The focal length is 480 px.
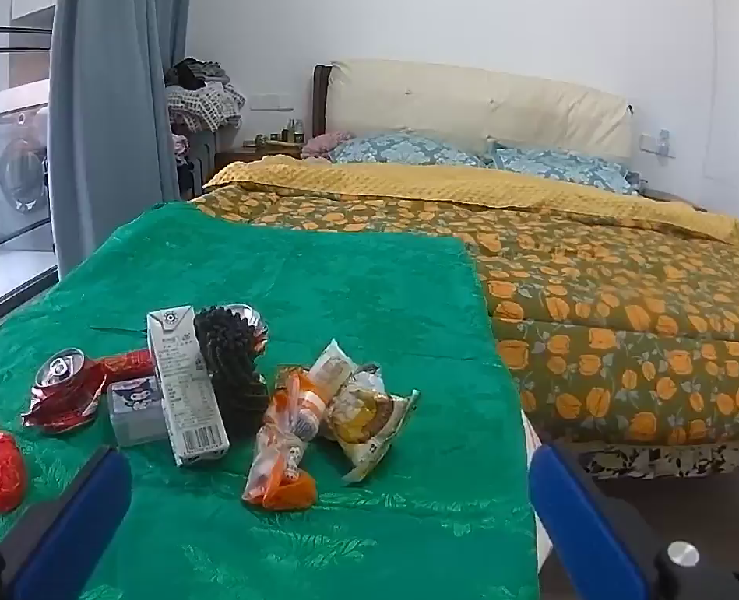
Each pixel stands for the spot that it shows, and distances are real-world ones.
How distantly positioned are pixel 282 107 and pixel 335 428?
255.0cm

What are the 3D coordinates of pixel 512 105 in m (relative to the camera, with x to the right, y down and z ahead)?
(0.741, -0.990, 2.228)

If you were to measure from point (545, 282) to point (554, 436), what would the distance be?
0.851 feet

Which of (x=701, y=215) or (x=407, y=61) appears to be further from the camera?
(x=407, y=61)

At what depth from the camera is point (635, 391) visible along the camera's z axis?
630mm

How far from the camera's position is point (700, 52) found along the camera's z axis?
2025 millimetres

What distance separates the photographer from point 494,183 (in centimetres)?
138.0

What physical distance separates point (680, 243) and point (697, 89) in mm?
1779

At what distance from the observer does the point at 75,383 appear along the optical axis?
1.184 feet

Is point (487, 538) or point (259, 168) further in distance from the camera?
point (259, 168)

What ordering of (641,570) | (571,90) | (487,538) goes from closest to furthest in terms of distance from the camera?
(641,570), (487,538), (571,90)

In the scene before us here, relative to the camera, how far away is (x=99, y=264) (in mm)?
710

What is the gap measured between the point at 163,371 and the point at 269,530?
14.0 cm

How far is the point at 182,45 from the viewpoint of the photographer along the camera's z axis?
7.889ft

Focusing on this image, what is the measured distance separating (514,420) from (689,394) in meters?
0.41

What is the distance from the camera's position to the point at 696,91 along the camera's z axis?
2.13 metres

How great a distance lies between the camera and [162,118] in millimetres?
1982

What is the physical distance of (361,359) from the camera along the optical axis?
0.53 metres

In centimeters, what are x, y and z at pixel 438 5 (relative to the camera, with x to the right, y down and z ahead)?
(40.1, -158.4, 221.0)

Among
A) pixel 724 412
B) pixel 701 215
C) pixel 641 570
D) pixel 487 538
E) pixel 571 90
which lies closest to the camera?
pixel 641 570

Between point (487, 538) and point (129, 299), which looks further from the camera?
point (129, 299)

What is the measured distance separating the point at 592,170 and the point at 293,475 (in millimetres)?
2250

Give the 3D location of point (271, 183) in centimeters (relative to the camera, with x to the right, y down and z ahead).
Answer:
(-27.3, -33.2, 130.8)
